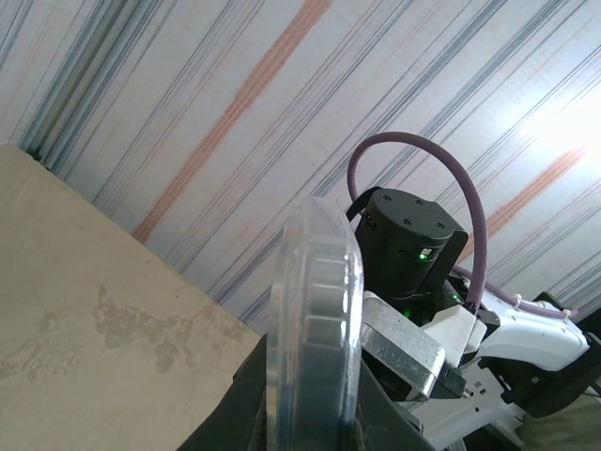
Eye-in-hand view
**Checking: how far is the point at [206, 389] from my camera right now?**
0.577 metres.

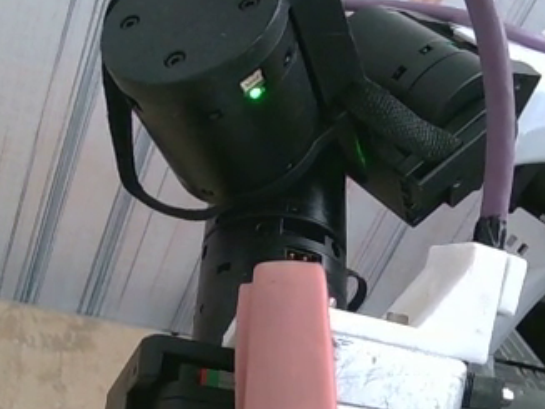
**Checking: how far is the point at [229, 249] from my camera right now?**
0.232 metres.

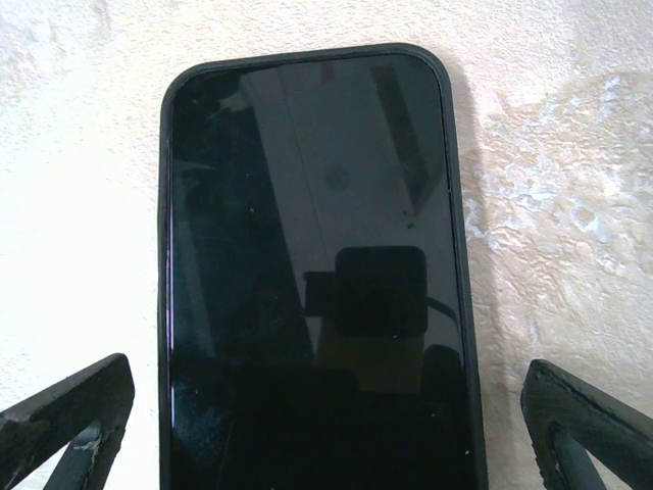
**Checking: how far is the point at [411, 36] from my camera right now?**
0.109 metres.

